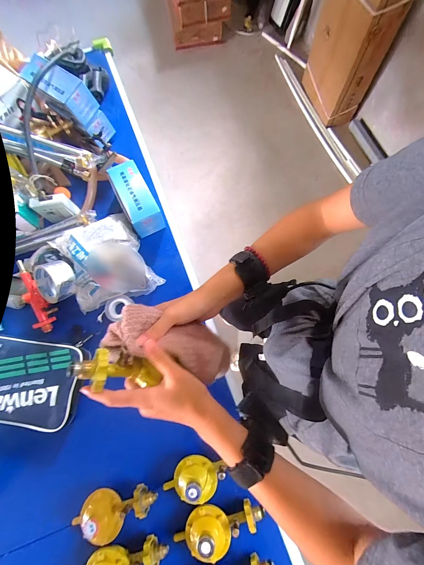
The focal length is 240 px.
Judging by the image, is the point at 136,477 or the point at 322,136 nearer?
the point at 136,477

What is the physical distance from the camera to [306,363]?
1.184 feet

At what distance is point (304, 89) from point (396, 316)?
7.202 feet

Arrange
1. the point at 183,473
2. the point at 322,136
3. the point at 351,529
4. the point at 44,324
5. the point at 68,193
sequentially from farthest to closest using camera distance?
the point at 322,136 → the point at 68,193 → the point at 44,324 → the point at 183,473 → the point at 351,529

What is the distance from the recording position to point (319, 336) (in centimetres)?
35.0

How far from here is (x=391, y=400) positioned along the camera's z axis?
0.172 meters

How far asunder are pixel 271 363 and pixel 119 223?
48.2 cm

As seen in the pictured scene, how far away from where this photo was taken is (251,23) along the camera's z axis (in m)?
1.905

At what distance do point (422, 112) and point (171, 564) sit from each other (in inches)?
75.68

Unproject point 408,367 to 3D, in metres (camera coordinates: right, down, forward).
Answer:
(0.142, 0.061, 0.171)

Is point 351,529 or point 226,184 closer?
point 351,529

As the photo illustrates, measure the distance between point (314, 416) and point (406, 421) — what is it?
0.660ft

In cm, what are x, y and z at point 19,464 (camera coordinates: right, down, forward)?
(-42.3, 40.0, 52.0)

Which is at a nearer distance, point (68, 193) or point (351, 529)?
point (351, 529)

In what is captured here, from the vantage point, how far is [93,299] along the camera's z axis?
551 millimetres

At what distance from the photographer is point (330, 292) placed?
0.398 meters

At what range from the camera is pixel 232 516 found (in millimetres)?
457

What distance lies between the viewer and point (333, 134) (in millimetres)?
1703

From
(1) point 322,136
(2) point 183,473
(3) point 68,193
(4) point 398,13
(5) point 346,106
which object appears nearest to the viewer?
(2) point 183,473

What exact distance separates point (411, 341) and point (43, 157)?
2.514 ft

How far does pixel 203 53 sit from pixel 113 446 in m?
2.658

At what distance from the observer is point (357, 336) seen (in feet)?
0.754

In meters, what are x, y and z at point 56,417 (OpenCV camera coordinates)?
(-0.325, 0.282, 0.496)
